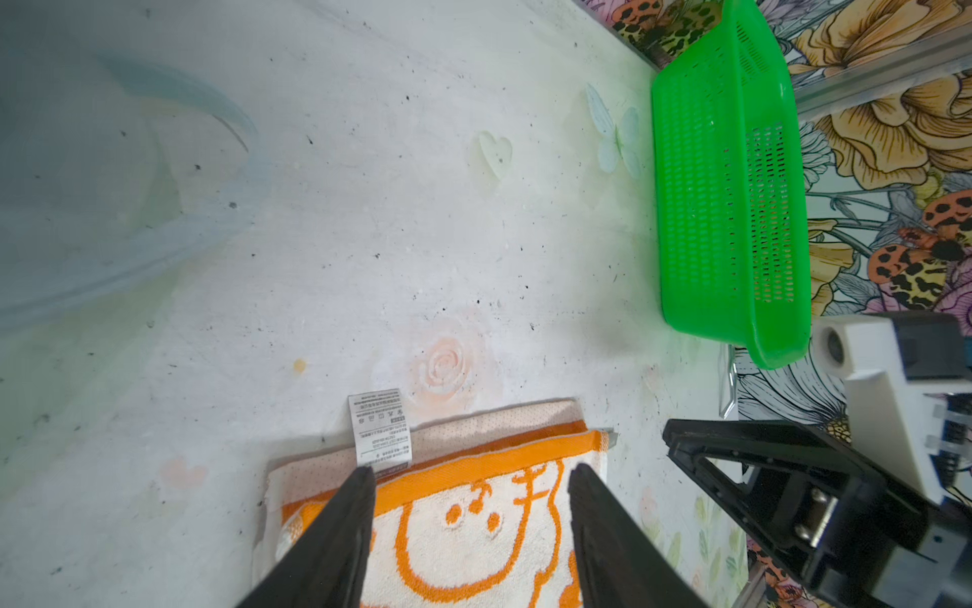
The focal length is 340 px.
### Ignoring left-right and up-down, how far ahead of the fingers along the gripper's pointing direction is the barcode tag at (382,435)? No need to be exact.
Around 8 centimetres forward.

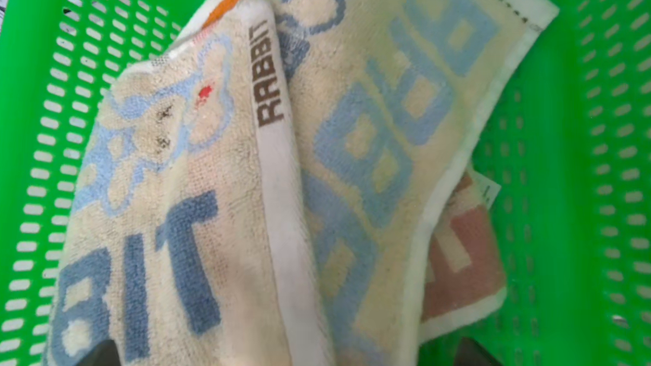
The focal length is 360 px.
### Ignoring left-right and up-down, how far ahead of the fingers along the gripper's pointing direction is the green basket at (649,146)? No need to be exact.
Around 4 centimetres forward.

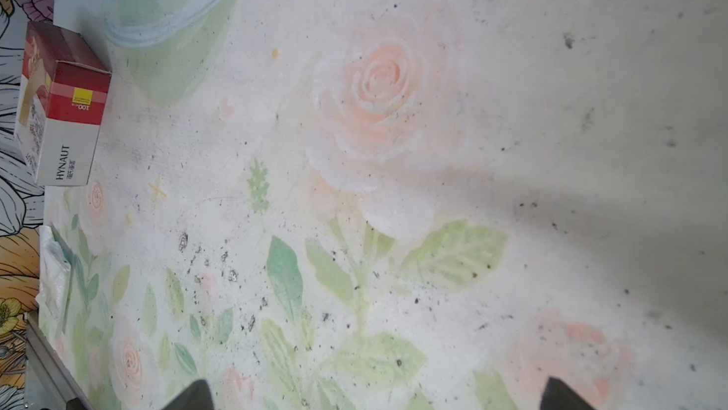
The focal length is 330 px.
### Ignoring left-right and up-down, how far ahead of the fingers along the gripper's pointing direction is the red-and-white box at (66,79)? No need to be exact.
Around 29 centimetres forward.

